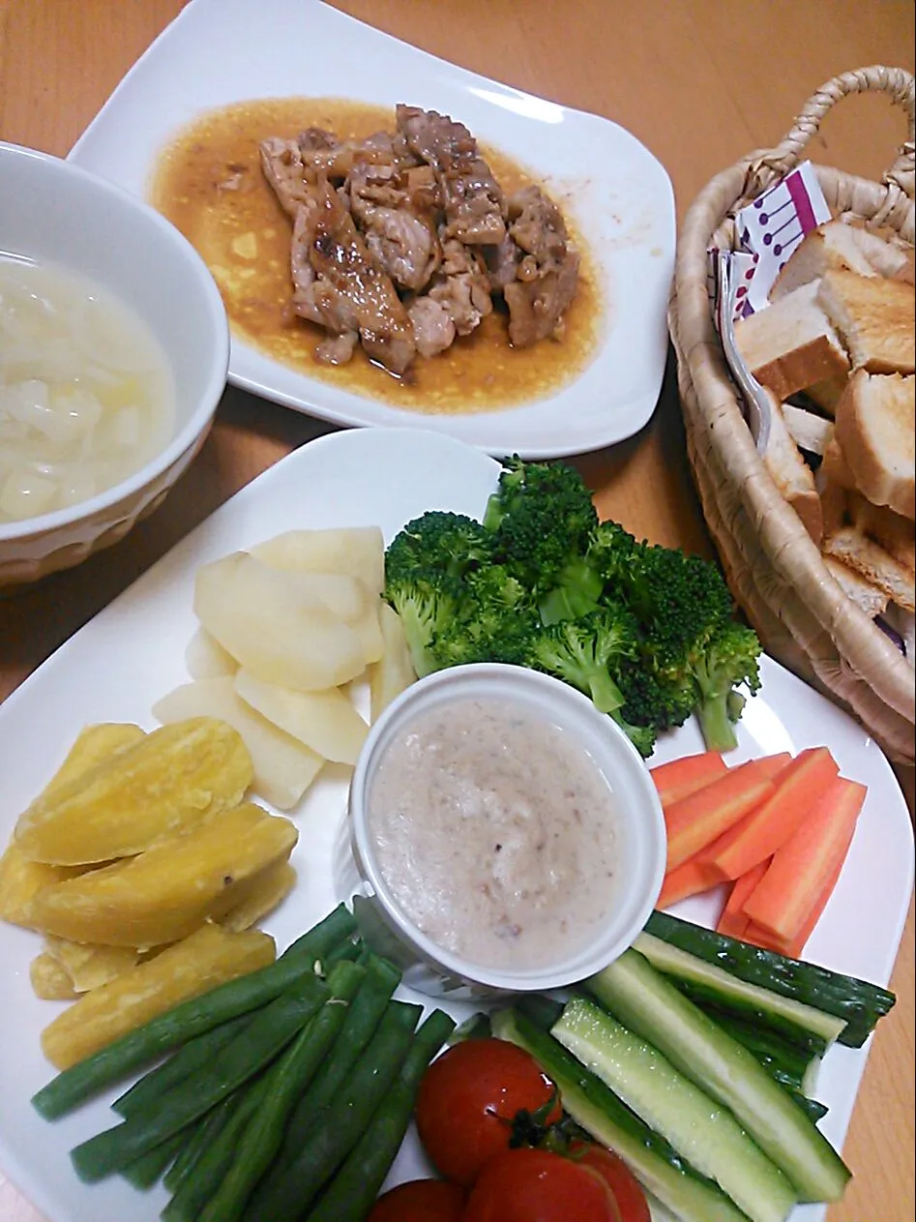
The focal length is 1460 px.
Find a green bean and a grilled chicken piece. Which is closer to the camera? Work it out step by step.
Green bean: at (191, 1019), depth ≈ 34.8 cm
Grilled chicken piece: at (345, 282), depth ≈ 50.5 cm
Comparison: 34.8 < 50.5
Answer: green bean
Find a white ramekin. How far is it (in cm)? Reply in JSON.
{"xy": [605, 759], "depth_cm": 40.3}
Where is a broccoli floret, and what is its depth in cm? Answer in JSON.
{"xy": [677, 636], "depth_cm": 43.7}
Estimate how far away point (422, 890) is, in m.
0.37
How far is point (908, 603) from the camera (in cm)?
45.8
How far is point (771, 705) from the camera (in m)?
0.46
